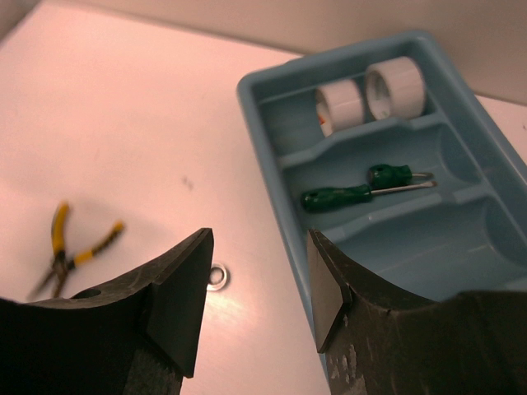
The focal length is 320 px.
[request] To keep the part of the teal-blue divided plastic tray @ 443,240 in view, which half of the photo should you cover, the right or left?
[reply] Left
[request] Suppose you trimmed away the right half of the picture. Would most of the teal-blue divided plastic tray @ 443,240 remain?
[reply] No
